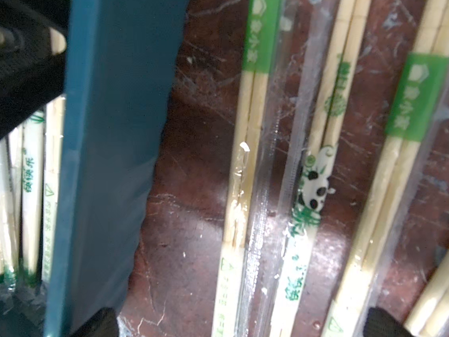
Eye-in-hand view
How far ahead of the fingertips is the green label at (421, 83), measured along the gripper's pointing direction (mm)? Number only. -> 29
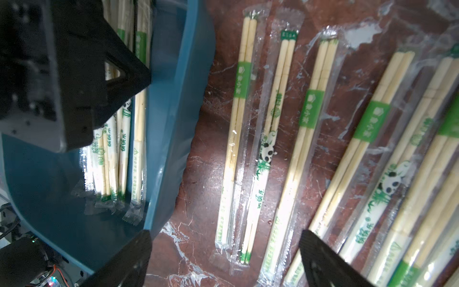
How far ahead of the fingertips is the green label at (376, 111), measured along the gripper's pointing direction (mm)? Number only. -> 49
